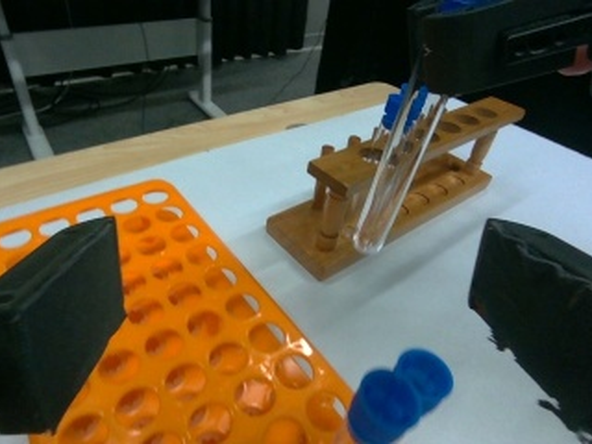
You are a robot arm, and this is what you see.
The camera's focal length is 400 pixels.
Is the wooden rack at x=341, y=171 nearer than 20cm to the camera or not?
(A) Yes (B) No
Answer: (B)
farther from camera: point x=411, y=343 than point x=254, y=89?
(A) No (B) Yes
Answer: (A)
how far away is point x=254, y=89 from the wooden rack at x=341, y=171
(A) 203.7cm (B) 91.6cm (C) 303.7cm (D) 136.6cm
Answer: (A)
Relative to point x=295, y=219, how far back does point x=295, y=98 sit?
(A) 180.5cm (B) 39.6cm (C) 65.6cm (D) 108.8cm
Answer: (A)
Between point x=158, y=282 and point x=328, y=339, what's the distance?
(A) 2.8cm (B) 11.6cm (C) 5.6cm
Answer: (B)
